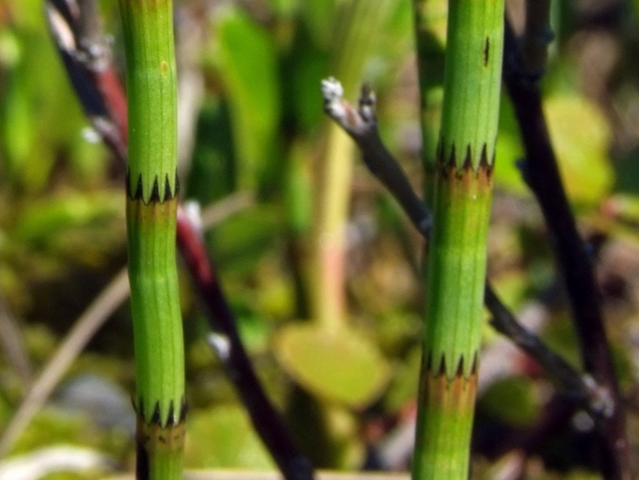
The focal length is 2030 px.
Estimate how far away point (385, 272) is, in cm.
35.8
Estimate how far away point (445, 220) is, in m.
0.189
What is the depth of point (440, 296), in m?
0.190
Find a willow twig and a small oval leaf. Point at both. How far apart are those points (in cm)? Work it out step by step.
Willow twig: pixel (211, 300), depth ~ 22.9 cm
Small oval leaf: pixel (333, 363), depth ~ 28.2 cm
Difference in the image plane ~ 2.3 cm
Depth difference = 28.2 - 22.9 = 5.3 cm
Total distance = sqrt(difference in the image plane**2 + depth difference**2) = sqrt(2.3**2 + 5.3**2) = 5.8 cm
